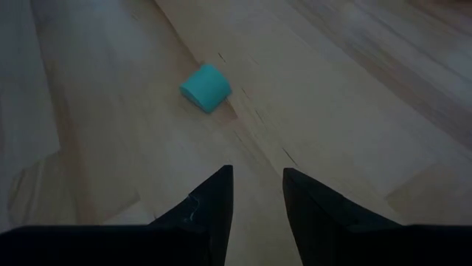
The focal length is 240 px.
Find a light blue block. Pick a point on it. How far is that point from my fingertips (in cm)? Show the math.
Where the fingertips would meet: at (262, 176), depth ≈ 10.9 cm
Light blue block: at (205, 89), depth ≈ 19.1 cm
Ahead = object depth - fingertip depth = 19.1 - 10.9 = 8.2 cm
Right of the fingertips ≈ -3.7 cm
Down from the fingertips ≈ -5.5 cm
Total distance = √(ahead² + right² + down²) = √(8.2² + (-3.7)² + (-5.5)²) = 10.5 cm
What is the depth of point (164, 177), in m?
0.18
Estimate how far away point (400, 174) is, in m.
0.16
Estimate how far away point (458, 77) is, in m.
0.18
